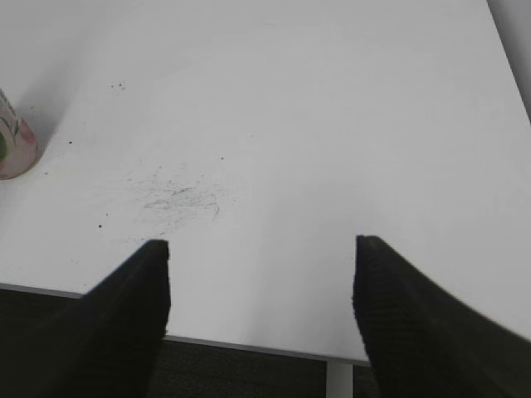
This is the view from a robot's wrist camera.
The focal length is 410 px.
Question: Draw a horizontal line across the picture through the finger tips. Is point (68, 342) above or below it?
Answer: below

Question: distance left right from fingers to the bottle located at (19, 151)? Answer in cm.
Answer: left by 24 cm

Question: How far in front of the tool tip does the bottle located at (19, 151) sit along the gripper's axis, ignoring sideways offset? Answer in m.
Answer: 0.29 m

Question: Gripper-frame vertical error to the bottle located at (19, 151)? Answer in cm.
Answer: down by 7 cm

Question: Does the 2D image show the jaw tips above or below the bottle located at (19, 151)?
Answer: below

